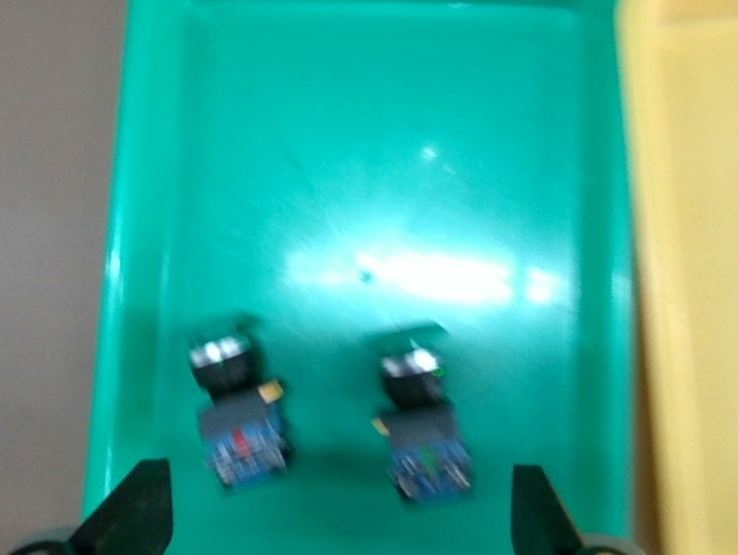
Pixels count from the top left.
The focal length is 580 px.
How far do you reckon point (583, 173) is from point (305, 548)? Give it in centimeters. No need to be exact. roughly 24 centimeters
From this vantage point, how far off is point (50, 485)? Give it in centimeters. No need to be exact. roughly 30 centimeters
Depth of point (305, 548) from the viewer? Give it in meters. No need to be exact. roughly 0.29 meters
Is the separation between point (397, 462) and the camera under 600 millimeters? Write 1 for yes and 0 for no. 1
